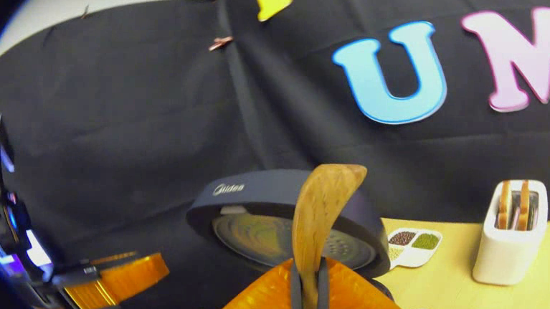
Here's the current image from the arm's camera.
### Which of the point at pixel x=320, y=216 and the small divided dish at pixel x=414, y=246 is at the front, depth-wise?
the point at pixel x=320, y=216

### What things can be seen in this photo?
There is a wooden utensil, a dark round Midea appliance, a white toaster, a small divided dish, orange gripper parts and large letters on a black cloth.

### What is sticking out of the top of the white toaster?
Slices that look like bread

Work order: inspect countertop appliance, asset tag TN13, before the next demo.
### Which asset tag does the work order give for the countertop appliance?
The work order gives the asset tag as TN13.

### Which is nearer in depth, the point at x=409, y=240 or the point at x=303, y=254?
the point at x=303, y=254

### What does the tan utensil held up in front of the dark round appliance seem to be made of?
It seems to be made of wood.

